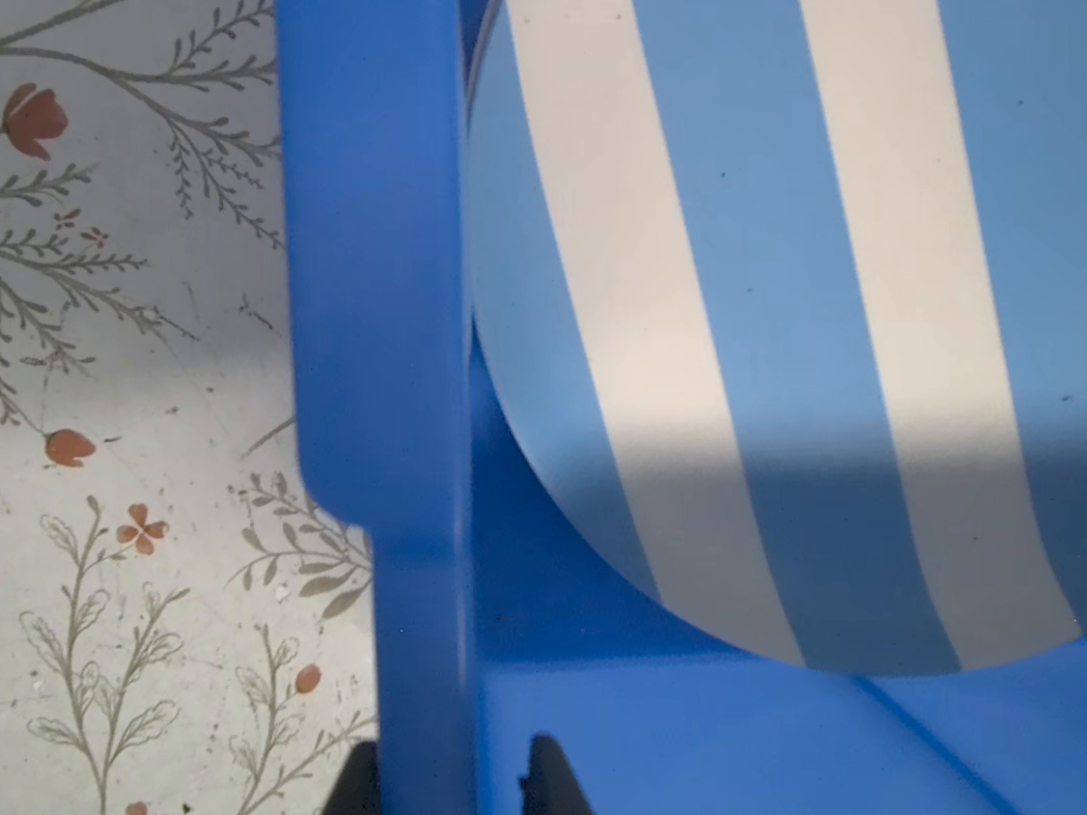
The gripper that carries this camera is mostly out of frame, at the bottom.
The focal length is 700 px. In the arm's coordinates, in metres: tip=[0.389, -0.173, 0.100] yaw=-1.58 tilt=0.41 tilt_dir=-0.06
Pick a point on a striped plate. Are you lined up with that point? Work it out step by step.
Striped plate: pixel (931, 157)
Spot straight below the gripper: (446, 784)
Error right in the picture ≈ 0.109 m
Error up in the picture ≈ 0.094 m
Picture right, in the arm's axes = (cos(yaw), sin(yaw)) = (cos(-1.58), sin(-1.58)) = (-0.009, -1.000)
Picture up, in the arm's axes = (-sin(yaw), cos(yaw)) = (1.000, -0.009)
Move = error right × picture right + error up × picture up = 0.109 × (-0.009, -1.000) + 0.094 × (1.000, -0.009) = (0.093, -0.110) m
Target = tip + move = (0.389, -0.173) + (0.093, -0.110) = (0.482, -0.283) m
Length of the move = √(0.093² + (-0.110)²) = 0.144 m
Lined up (within 0.02 m)? 0.144 ≥ 0.02, so no
